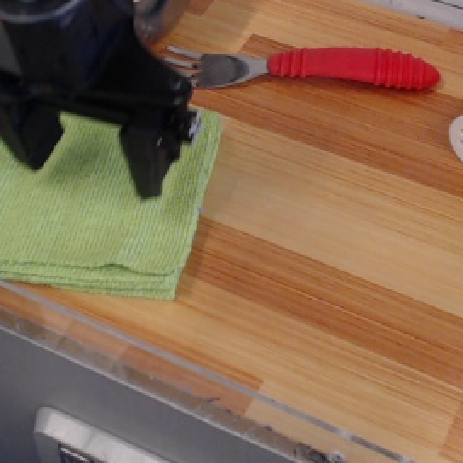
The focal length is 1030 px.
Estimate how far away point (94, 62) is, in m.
0.388
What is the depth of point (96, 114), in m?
0.410
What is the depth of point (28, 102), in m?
0.421
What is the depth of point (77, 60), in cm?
37.6
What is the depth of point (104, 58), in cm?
39.5
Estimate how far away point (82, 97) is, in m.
0.408
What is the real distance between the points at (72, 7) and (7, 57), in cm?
5.8
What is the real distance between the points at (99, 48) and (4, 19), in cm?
4.5
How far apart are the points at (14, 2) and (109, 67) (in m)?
0.051
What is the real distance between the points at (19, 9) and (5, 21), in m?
0.007
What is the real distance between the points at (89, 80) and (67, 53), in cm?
1.8
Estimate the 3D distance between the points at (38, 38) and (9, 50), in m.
0.036
